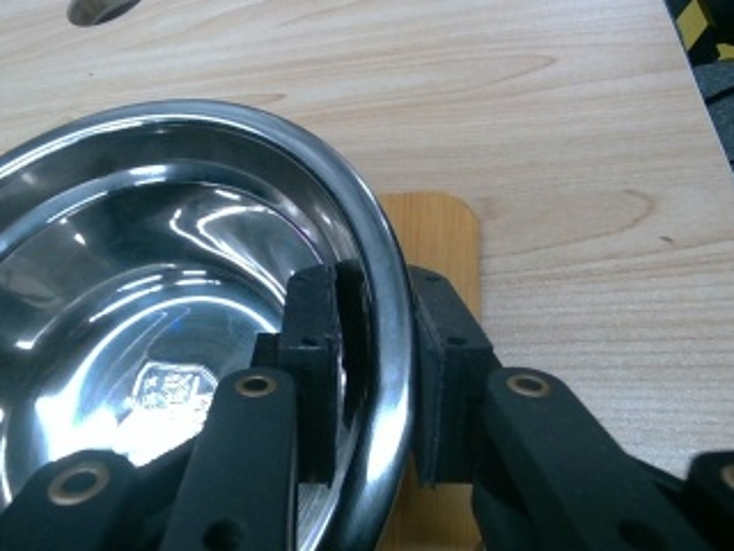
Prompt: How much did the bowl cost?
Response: The photo doesn't show a price, so I can't tell what the bowl cost.

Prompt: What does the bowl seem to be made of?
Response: It seems to be made of polished metal, probably stainless steel.

Prompt: If I'm looking through this camera, how far away is the spot seen at (434, 230) (m)? A rough figure will do.
Response: approx. 0.15 m

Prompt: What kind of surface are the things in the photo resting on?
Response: They are on a tabletop with a light wood-grain finish.

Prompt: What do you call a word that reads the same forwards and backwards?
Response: It is called a palindrome.

